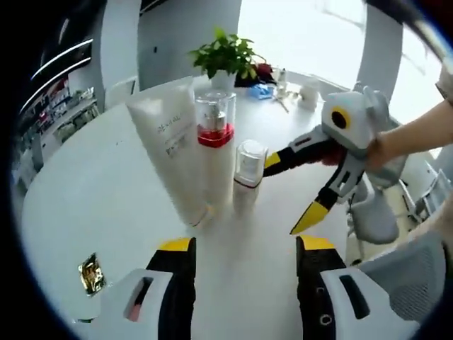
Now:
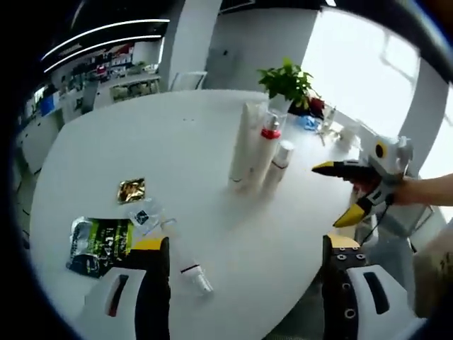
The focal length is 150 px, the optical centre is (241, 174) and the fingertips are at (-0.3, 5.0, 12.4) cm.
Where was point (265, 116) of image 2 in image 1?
[198, 106]
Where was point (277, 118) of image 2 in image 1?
[221, 105]
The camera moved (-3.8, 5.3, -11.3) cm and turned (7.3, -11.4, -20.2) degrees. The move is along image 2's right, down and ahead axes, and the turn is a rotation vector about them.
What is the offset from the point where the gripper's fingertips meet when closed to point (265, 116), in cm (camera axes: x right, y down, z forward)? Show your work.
In image 1: (198, 106)
Lens distortion: too large to triangulate
Estimated depth ≈ 23.7 cm
Right of the camera ≈ 4.1 cm
Down from the camera ≈ -9.7 cm
Offset = (right, down, depth) - fingertips = (4.1, -9.7, 23.7) - (-0.3, 5.0, 12.4) = (4.4, -14.7, 11.3) cm
Between the fingers? no
